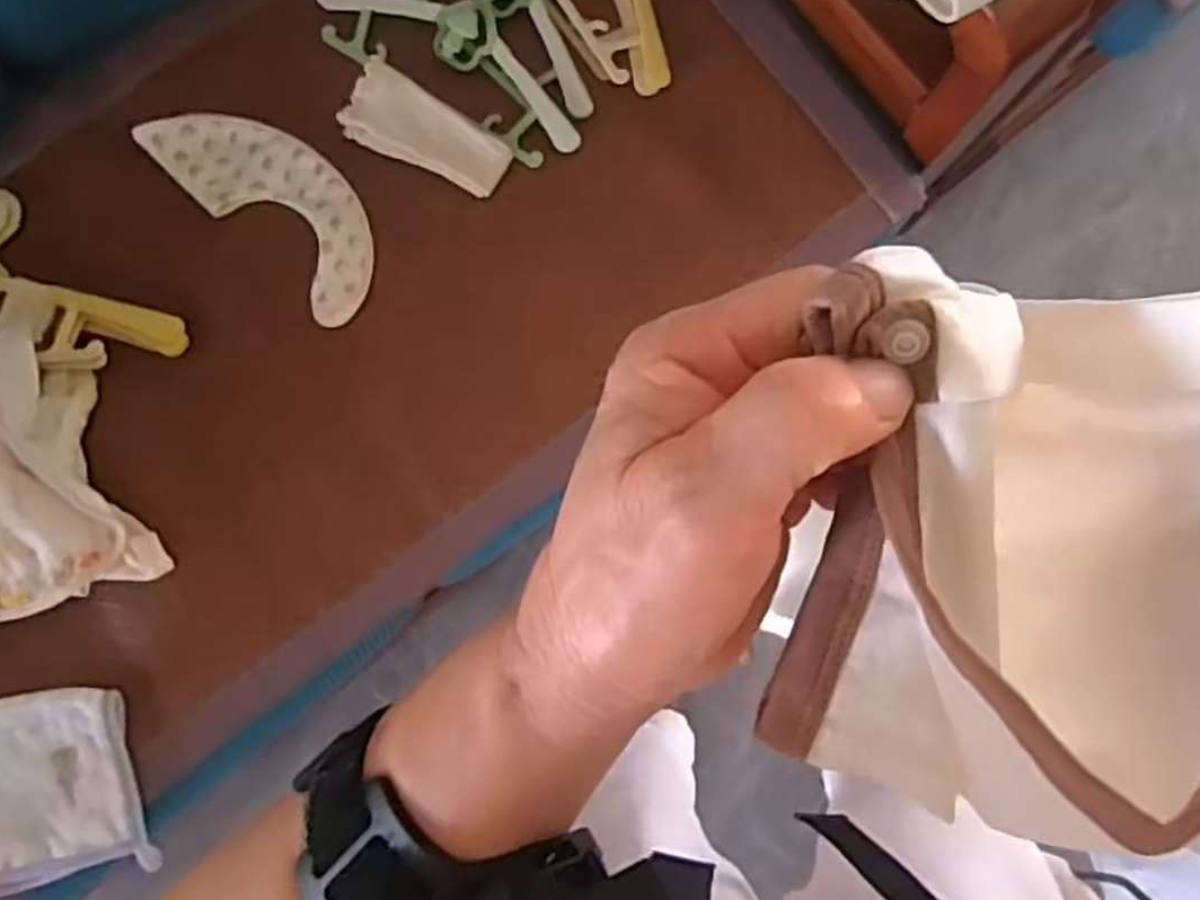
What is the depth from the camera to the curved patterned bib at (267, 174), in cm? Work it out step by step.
Edge pixels: (155, 119), (355, 316)
Real span across the line of sight ≈ 21.7 cm
Span in the image = √((355 − 155)² + (316 − 119)²) = 281 px
Focal length ≈ 870 px
Depth = focal length × real span ÷ span in the image = 870 × 21.7 ÷ 281 = 67.2 cm
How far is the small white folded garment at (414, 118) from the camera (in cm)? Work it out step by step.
Edge pixels: (353, 89), (497, 187)
Real span across the line of sight ≈ 13.9 cm
Span in the image = √((497 − 353)² + (187 − 89)²) = 174 px
Depth = focal length × real span ÷ span in the image = 870 × 13.9 ÷ 174 = 69.5 cm
